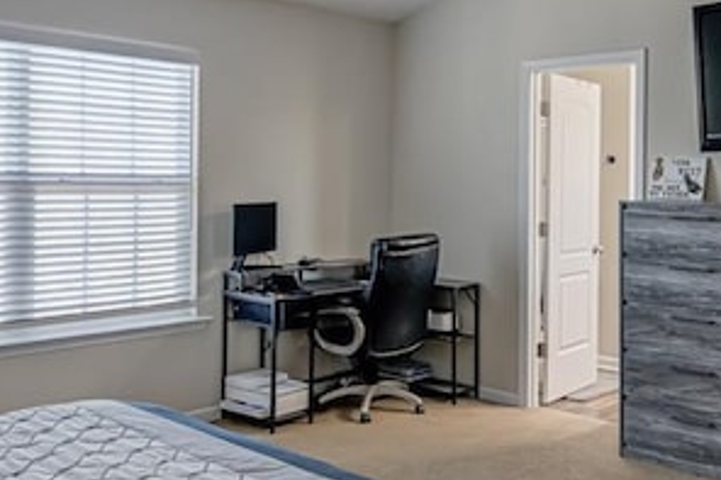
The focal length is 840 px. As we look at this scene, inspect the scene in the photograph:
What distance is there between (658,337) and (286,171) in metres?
2.52

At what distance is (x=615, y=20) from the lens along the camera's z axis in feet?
15.1

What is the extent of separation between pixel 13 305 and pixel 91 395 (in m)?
0.60

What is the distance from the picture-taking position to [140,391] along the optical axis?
478cm

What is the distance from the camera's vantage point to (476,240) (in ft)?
17.9

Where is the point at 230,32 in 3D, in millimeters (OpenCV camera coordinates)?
(-758, -1235, 5050)

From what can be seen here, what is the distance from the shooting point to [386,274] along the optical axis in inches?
189

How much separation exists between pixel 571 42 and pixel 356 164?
5.62 ft

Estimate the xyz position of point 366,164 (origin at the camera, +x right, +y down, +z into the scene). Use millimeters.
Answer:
(57, -528, 5832)

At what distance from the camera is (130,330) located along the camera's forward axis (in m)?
4.70

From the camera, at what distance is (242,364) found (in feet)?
17.3

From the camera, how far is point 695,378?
12.8ft

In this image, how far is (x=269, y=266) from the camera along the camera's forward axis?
5253 millimetres

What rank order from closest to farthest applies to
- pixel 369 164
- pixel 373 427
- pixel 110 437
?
pixel 110 437, pixel 373 427, pixel 369 164

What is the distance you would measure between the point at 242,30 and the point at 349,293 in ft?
5.60

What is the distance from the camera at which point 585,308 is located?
569 centimetres

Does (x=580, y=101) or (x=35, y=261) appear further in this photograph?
(x=580, y=101)

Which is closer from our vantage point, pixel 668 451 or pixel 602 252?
pixel 668 451

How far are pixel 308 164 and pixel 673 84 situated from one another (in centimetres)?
234

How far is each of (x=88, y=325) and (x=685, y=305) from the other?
3.05 meters

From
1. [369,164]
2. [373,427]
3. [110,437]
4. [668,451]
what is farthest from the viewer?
[369,164]

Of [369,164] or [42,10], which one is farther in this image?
[369,164]

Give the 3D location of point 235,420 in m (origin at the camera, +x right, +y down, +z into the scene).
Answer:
(-0.70, 1.03, 5.07)
